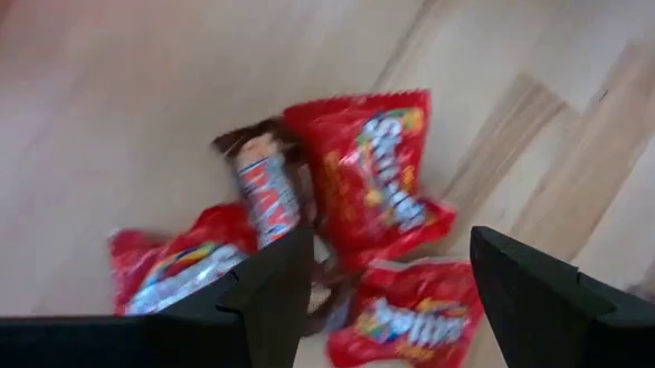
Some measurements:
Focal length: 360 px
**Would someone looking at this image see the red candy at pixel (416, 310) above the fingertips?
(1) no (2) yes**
1

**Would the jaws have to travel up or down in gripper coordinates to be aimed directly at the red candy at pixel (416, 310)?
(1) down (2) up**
1

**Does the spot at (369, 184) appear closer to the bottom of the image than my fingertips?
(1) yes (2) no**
2

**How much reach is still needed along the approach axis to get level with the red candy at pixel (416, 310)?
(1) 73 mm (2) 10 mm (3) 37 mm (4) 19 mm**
3

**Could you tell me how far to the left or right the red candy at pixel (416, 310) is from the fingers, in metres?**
right by 0.015 m

